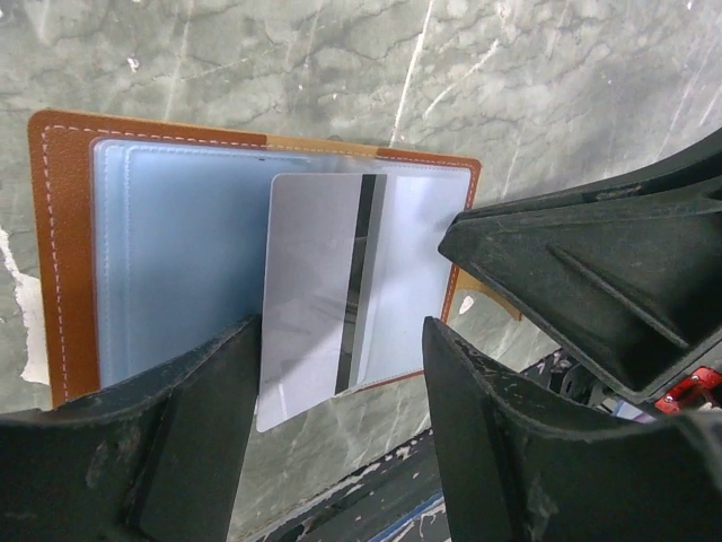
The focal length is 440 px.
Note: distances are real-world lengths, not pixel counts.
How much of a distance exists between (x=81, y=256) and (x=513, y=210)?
0.456 feet

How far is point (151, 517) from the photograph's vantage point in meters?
0.071

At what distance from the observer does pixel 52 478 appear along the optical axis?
0.051 metres

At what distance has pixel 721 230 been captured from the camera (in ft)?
0.403

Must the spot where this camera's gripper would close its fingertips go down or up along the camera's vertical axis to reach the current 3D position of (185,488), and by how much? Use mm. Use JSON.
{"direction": "down", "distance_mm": 22}

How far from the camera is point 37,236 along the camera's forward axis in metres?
0.111

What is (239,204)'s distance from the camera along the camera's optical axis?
0.137 meters

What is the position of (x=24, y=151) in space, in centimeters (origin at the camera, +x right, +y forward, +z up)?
(-8.0, 10.4, 2.9)

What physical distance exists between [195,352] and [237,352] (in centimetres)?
1.3

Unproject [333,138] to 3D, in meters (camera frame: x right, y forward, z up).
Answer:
(-0.009, 0.150, 0.046)

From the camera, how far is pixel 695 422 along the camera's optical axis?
0.033 m

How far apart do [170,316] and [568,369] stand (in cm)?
27.5

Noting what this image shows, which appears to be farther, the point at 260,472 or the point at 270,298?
the point at 260,472

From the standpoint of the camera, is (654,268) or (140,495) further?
(654,268)

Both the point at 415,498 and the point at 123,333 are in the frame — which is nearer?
the point at 123,333

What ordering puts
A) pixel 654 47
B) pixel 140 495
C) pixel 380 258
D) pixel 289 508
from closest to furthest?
pixel 140 495
pixel 380 258
pixel 289 508
pixel 654 47

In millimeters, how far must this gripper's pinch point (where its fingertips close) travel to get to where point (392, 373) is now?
68

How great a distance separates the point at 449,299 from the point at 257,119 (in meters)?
0.127

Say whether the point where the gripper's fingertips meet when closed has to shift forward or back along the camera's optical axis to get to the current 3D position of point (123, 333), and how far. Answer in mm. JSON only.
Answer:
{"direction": "back", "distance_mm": 18}

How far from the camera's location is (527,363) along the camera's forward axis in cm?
29.2

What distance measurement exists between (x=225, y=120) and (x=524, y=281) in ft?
0.354

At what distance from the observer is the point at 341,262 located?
15.3cm

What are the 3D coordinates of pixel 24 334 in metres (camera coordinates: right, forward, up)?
(-0.090, 0.118, -0.016)

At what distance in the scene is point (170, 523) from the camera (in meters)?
0.078

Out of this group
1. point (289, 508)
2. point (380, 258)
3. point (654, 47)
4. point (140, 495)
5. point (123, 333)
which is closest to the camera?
point (140, 495)

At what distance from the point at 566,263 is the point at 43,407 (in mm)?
165

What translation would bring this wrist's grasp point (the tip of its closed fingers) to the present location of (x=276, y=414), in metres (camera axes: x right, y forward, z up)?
(-0.031, 0.009, -0.032)
